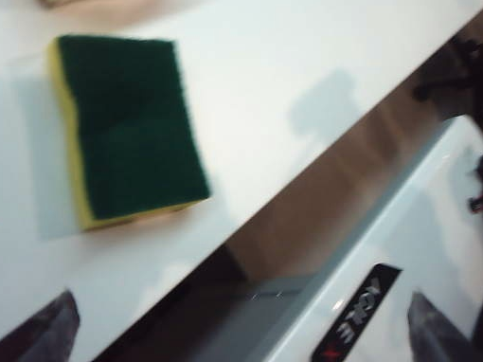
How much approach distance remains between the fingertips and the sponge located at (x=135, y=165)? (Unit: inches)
Around 5.3in

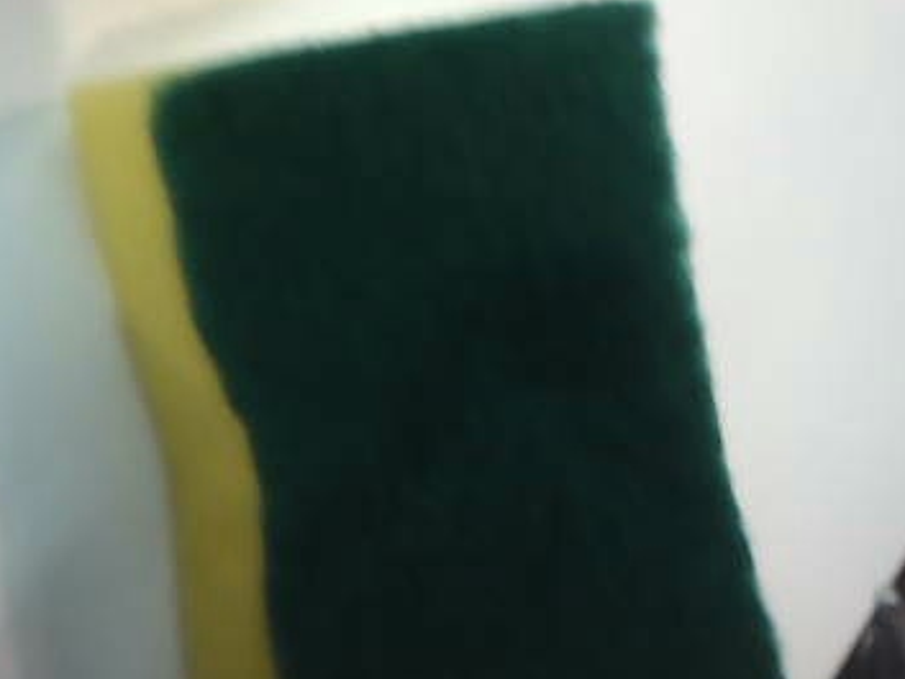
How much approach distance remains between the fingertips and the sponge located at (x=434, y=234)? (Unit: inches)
Around 1.7in

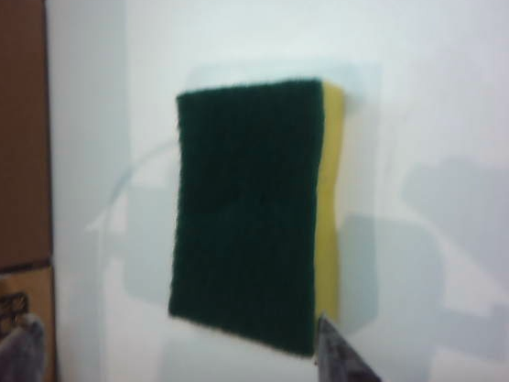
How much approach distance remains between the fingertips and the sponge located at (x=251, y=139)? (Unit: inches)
Around 3.7in

